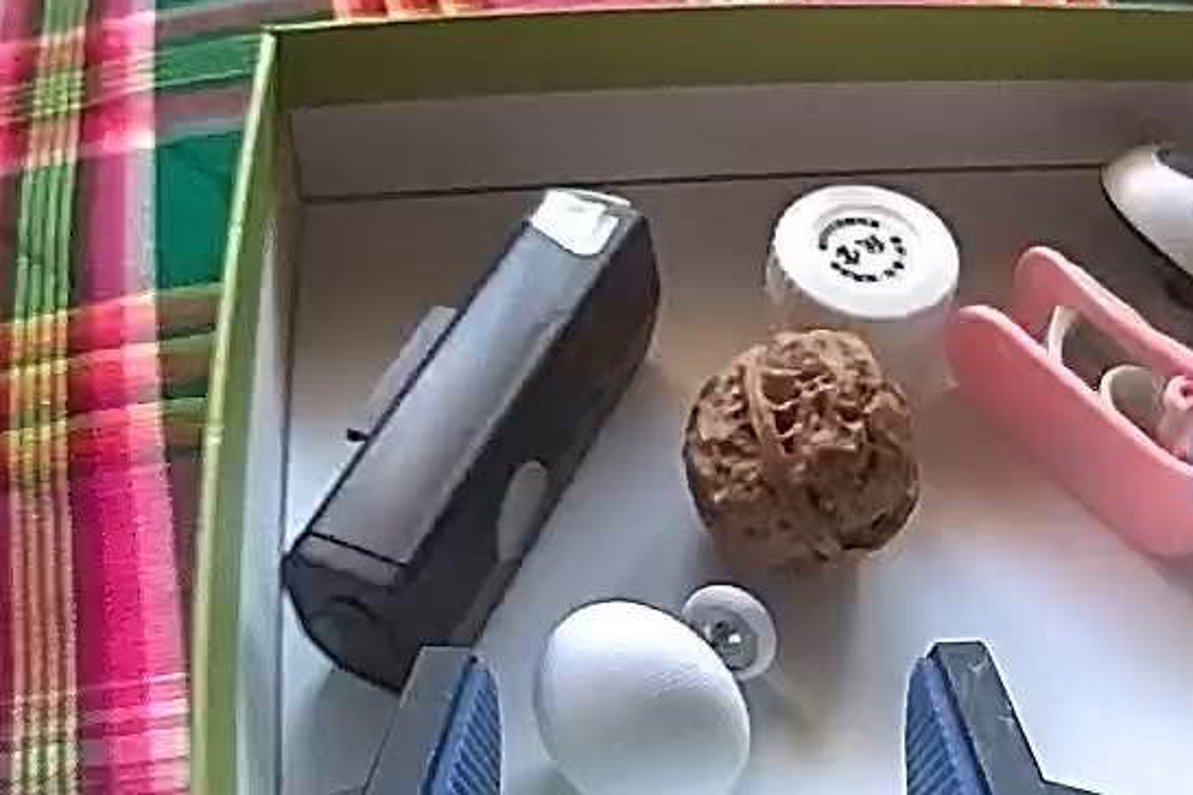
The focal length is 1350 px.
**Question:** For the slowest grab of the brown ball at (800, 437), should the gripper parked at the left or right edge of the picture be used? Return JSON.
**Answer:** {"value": "left"}

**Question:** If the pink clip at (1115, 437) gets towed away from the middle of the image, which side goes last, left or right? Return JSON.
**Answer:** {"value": "left"}

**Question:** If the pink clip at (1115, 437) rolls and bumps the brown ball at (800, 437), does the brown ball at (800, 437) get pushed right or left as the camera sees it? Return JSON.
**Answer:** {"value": "left"}

